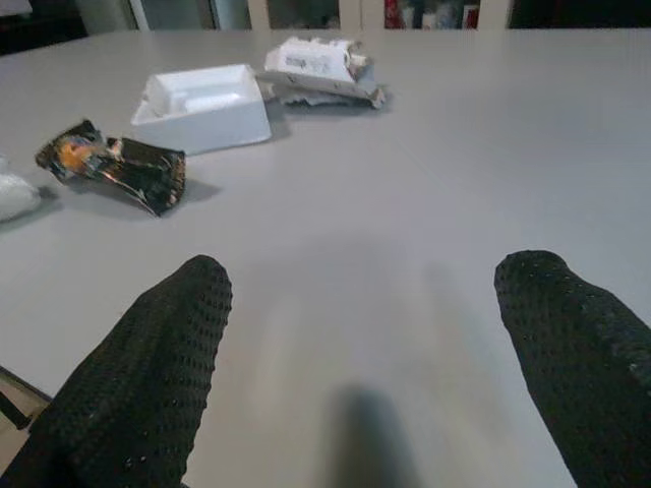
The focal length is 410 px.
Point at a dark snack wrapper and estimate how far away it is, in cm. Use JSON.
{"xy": [150, 172], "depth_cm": 25.2}
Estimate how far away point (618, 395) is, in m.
0.060
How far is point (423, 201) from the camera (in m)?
0.235
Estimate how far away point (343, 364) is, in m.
0.150
